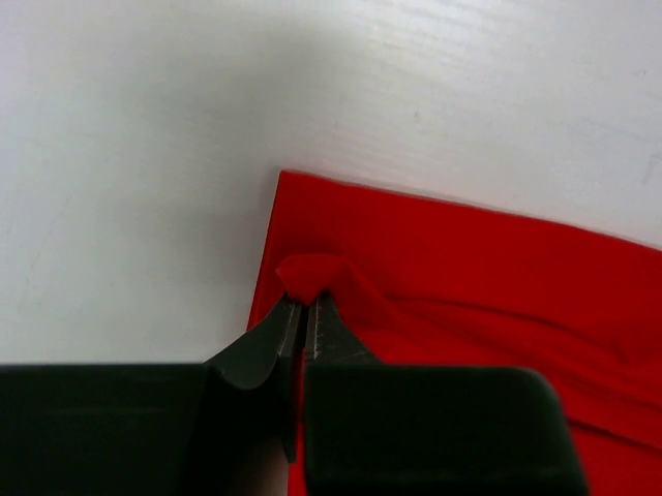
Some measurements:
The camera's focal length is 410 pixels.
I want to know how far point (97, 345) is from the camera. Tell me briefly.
Approximately 209mm.
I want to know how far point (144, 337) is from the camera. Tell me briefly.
Approximately 207mm.
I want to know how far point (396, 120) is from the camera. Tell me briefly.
Approximately 154mm.
